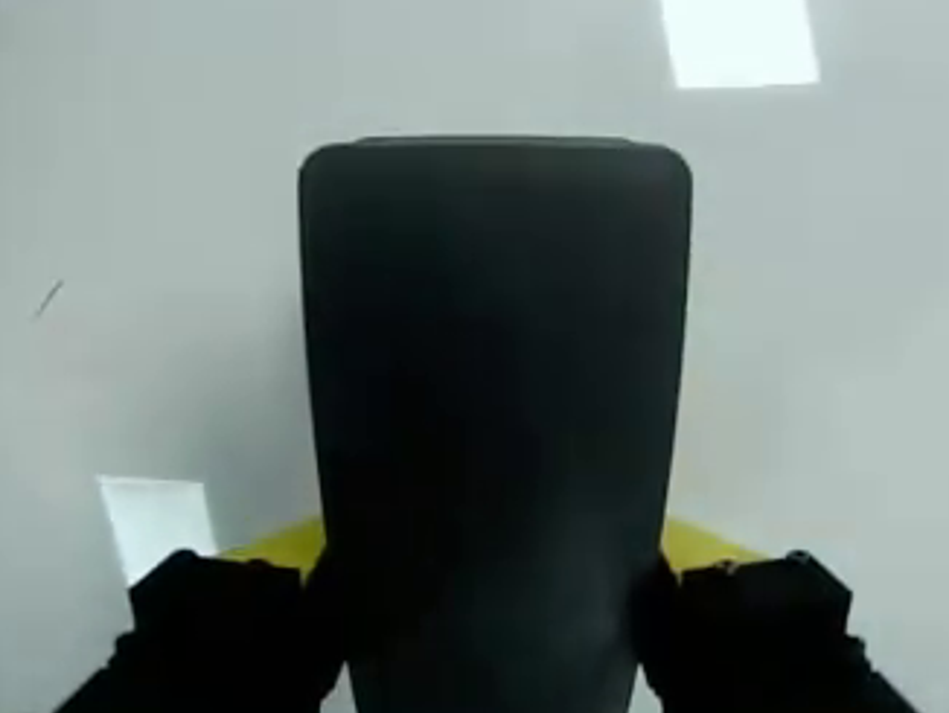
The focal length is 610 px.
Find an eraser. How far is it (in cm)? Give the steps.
Position in the image: (499, 405)
Opposite edges: (318, 455), (670, 455)
Size in the image = 670 - 318 = 352 px
Actual size ≈ 4.9 cm
Distance from the camera = focal length * actual size / size in the image = 610 * 4.9 / 352 = 8.5 cm
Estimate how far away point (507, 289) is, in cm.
7.6
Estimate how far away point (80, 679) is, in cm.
16.8
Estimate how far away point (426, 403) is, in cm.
7.9
